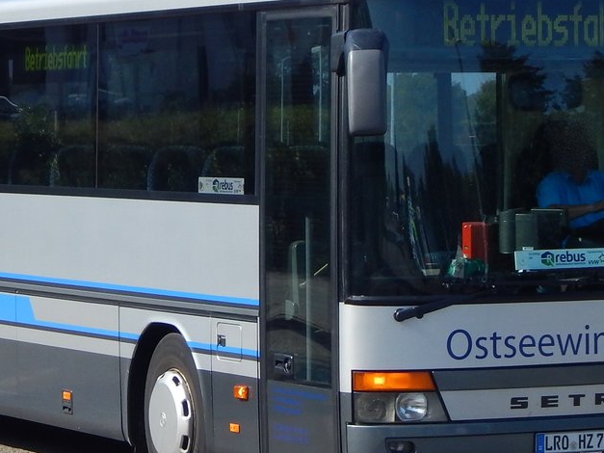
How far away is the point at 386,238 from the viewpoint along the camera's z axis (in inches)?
387

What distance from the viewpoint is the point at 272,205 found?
1043 cm

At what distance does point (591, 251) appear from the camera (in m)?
10.2

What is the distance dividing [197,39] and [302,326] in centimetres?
197

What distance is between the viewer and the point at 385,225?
984 centimetres

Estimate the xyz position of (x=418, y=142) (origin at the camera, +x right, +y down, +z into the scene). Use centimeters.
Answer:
(61, -44, 988)

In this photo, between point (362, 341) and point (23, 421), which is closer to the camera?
point (362, 341)

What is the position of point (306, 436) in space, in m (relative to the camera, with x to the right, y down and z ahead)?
(0.03, 1.13, 10.18)

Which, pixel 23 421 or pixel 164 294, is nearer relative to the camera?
pixel 164 294

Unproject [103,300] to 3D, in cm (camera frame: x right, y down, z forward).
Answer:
(-127, 47, 1200)

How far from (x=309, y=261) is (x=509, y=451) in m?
1.45

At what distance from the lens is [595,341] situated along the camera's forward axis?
10232mm

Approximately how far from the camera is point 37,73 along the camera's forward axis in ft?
41.7

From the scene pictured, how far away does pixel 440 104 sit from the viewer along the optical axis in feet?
32.5

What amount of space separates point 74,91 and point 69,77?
12cm

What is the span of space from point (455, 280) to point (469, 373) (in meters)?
0.49

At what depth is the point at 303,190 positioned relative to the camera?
10.2 metres

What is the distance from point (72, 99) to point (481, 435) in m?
3.89

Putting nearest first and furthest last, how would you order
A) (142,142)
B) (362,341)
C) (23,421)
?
(362,341) < (142,142) < (23,421)

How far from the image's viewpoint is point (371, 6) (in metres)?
9.88

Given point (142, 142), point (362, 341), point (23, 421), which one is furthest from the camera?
point (23, 421)

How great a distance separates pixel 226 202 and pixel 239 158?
0.90 feet
